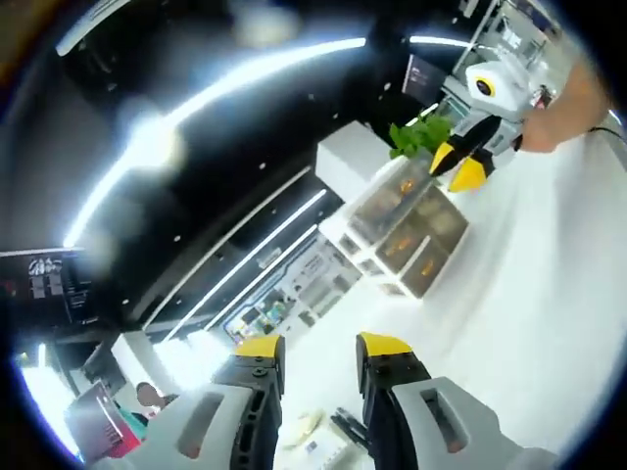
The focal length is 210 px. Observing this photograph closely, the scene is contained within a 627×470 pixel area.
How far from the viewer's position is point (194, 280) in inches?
146.43

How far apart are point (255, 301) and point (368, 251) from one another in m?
4.985

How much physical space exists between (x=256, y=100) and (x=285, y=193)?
2.208 m

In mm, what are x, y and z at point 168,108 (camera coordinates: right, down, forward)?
(-1409, -1227, 1279)

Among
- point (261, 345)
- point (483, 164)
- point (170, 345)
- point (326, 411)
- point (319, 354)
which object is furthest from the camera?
point (170, 345)

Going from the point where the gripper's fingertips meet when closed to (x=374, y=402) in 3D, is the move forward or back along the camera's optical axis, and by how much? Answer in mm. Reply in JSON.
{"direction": "back", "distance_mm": 74}

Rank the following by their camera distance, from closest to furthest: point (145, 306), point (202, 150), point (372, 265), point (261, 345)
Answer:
point (261, 345) < point (372, 265) < point (202, 150) < point (145, 306)

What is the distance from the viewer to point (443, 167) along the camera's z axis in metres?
0.206

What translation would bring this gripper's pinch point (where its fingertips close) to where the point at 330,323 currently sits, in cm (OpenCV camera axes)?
(5.4, 28.9, 65.8)

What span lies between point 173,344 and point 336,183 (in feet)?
17.595

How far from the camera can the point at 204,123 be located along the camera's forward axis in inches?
70.17

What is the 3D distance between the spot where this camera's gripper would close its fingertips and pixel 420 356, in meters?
0.201

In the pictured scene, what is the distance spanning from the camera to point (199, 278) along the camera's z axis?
3.800 m

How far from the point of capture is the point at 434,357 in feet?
0.641

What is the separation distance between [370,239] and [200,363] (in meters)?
5.373

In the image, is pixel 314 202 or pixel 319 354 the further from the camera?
pixel 314 202

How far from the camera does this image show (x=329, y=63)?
2.211 metres

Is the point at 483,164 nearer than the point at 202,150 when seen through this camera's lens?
Yes

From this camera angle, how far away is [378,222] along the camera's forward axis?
0.317m

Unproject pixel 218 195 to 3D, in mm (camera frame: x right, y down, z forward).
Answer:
(-1460, -638, 2786)

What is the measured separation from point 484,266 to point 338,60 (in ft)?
11.038

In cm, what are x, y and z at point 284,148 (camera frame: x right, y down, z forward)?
(-53.4, -145.4, 310.5)

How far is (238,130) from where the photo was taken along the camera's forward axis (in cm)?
222.7

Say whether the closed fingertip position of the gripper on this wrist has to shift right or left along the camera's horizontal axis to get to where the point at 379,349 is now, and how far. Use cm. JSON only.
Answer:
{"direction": "right", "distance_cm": 3.2}

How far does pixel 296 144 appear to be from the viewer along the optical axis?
321.4 cm

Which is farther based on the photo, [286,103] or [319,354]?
[286,103]

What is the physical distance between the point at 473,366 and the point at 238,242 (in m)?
4.388
